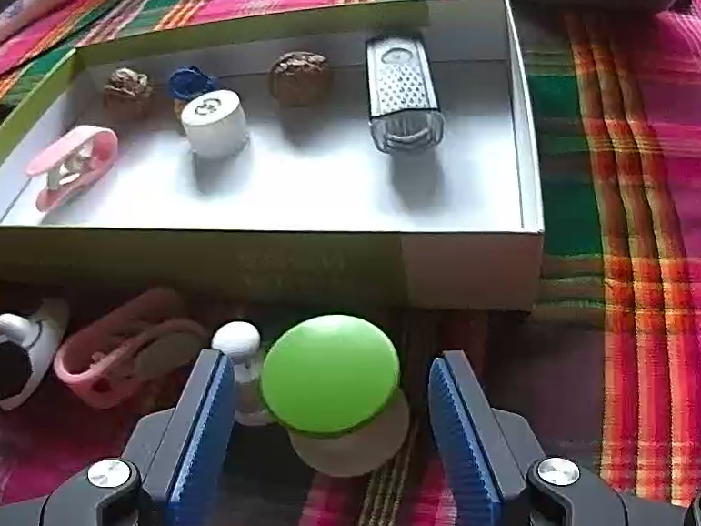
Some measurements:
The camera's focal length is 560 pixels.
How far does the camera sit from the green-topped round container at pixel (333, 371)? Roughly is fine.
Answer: 5 inches.
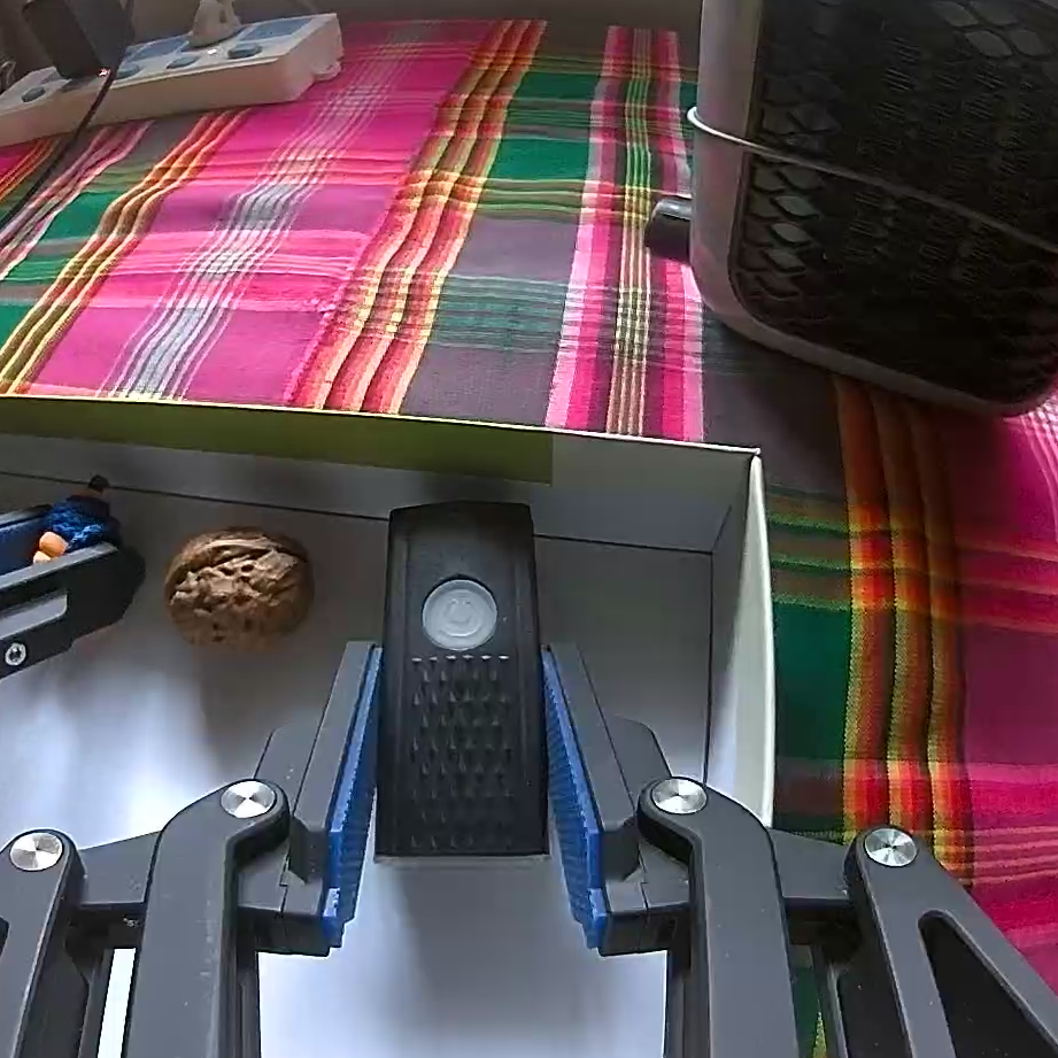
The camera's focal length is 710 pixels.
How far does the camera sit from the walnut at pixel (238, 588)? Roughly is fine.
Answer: 5 inches.
